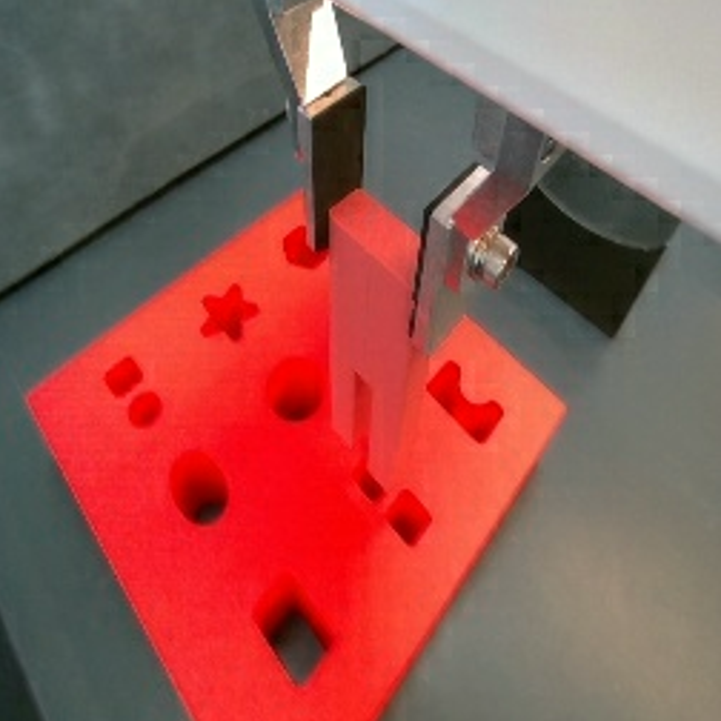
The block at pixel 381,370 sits 16.7 centimeters from the camera.
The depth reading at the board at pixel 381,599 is 21.2 centimeters.
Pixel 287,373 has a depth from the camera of 28.1 centimeters.
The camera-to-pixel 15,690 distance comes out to 22.1 centimeters.
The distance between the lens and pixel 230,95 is 44.9 centimeters.
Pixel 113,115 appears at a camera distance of 38.8 centimeters.
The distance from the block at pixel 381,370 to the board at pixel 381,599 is 9.4 centimeters.
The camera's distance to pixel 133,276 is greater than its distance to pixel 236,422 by 11.7 centimeters.
